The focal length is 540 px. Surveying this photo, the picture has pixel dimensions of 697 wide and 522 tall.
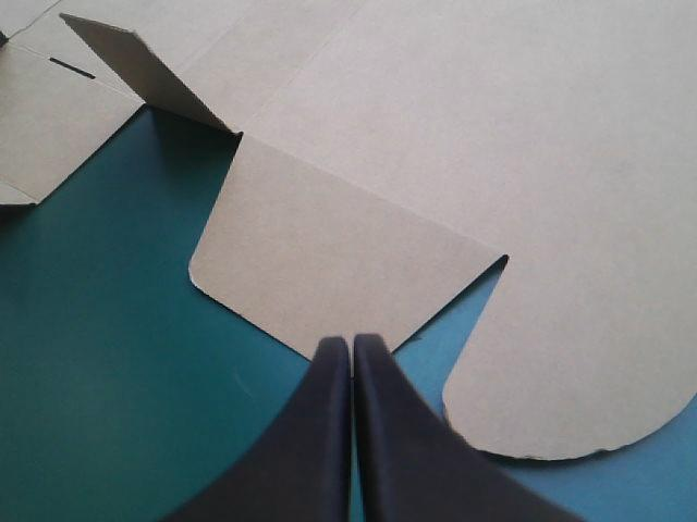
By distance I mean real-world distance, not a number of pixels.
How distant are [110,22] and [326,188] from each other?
0.864 feet

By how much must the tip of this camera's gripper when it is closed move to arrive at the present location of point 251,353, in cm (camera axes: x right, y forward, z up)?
(-4.9, 15.4, -3.0)

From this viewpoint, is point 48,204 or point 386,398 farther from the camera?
point 48,204

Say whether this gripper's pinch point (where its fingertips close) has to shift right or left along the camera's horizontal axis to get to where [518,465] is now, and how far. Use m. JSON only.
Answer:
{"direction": "right", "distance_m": 0.073}

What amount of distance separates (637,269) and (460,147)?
11.8 cm

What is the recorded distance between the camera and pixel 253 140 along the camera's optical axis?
13.95 inches

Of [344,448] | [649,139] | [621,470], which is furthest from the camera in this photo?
[649,139]

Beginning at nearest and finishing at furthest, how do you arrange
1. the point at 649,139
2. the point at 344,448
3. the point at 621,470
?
1. the point at 344,448
2. the point at 621,470
3. the point at 649,139

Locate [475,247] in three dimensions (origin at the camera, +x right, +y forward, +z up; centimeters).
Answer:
(7.1, 29.0, -0.7)

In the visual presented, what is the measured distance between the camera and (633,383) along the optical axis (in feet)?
0.799

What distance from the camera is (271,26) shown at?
41.6 centimetres

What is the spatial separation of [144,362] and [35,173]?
171 mm

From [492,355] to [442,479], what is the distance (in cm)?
20.3

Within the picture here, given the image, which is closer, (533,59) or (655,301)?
(655,301)

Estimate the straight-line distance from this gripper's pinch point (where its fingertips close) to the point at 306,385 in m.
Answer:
0.028

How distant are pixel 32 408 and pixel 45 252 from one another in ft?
0.314

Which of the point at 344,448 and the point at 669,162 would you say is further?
the point at 669,162

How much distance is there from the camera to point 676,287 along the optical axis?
26.5cm

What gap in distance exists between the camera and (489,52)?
37.0 cm

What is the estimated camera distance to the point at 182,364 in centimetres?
27.6

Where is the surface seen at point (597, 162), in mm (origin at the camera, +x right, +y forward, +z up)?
(145, 310, 41)

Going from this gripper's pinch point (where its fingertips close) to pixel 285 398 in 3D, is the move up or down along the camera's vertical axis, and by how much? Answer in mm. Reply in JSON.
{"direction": "down", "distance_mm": 48}

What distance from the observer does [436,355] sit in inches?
10.30

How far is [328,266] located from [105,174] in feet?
0.556

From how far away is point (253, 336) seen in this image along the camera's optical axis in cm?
27.9

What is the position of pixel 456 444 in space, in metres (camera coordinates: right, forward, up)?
(0.016, 0.075, -0.029)

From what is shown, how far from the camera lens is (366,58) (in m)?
0.383
